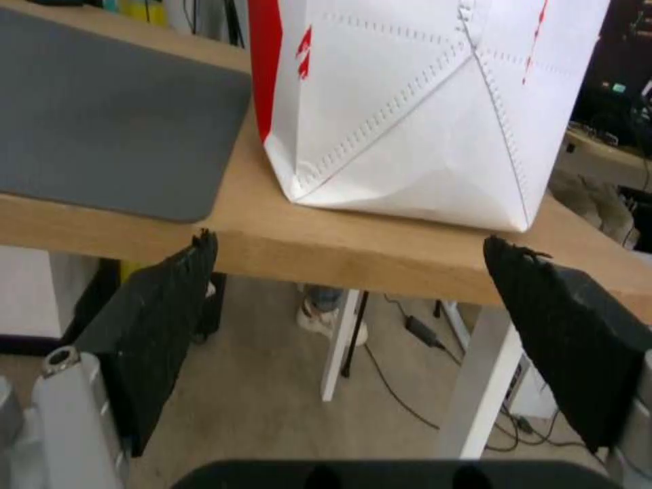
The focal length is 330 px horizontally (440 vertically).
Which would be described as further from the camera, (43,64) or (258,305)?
(258,305)

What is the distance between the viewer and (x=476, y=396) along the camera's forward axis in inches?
14.97

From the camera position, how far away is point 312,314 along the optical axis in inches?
52.19

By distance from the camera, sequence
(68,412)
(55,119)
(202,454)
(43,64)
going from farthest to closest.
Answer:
(202,454) > (43,64) > (55,119) > (68,412)

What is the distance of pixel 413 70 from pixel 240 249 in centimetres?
13.0

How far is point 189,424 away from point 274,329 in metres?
0.411

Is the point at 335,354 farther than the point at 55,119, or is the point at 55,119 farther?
the point at 335,354

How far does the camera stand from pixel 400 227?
22.3 cm

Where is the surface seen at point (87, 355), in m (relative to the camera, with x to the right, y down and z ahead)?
(-0.051, 0.018, 0.070)

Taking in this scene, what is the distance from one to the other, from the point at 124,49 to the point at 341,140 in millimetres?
383

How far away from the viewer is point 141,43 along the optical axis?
0.508 meters

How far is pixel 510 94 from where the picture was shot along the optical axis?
209 millimetres

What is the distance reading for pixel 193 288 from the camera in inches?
4.14

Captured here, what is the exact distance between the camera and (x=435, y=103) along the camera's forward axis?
8.06 inches

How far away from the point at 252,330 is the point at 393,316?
652 mm

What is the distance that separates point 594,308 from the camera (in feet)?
0.272

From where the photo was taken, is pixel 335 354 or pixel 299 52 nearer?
pixel 299 52

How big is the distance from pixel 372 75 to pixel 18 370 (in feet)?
4.072

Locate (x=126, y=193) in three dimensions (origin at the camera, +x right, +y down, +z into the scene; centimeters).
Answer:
(-11.7, -2.2, 19.2)

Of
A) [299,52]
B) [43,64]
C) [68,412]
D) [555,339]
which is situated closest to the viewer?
[68,412]

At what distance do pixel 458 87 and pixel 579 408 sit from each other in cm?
15.9

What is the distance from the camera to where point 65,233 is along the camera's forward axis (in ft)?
0.580

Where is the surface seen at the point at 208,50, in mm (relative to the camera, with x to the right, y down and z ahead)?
(-209, -257, 582)
